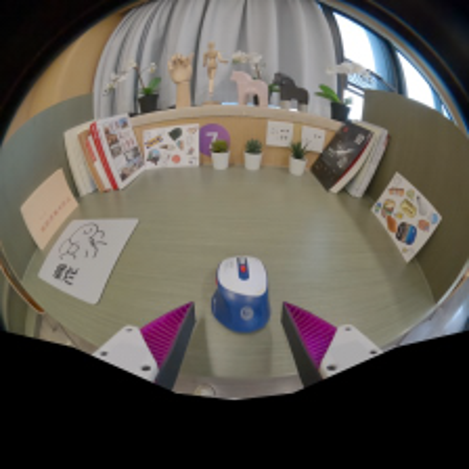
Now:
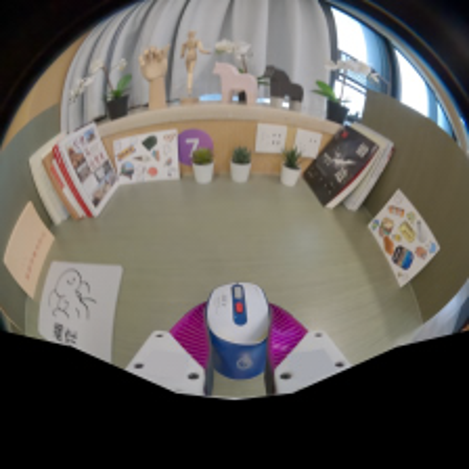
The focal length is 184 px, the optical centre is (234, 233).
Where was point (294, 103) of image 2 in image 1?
[301, 106]
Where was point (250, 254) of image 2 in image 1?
[253, 215]
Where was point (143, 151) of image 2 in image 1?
[169, 141]
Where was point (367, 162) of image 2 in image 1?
[364, 147]
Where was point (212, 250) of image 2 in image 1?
[220, 211]
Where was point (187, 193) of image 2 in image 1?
[204, 175]
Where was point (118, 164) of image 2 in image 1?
[146, 151]
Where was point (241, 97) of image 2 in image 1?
[255, 101]
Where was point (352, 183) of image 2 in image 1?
[352, 168]
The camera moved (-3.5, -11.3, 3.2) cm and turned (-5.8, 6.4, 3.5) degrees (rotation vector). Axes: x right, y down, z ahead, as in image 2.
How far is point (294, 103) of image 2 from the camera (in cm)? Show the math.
In image 1: (301, 106)
Lens distortion: too large to triangulate
Depth by eye ≈ 47.1 cm
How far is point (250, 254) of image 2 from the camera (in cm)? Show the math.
In image 1: (253, 215)
Lens distortion: small
Without the rotation = (253, 215) rotated by (5.8, -6.4, -3.5) degrees = (231, 196)
Parallax in y = 196 - 254 = -58 px
Pixels from centre = 196 - 233 = -37 px
Depth = (focal length * move down - pixels from centre * move ahead) / parallax = (184 * (-11.3) - (-37) * 3.2) / (-58) = (-2079.2 - (-118.4)) / (-58) = -1960.8 / (-58) = 33.8 cm
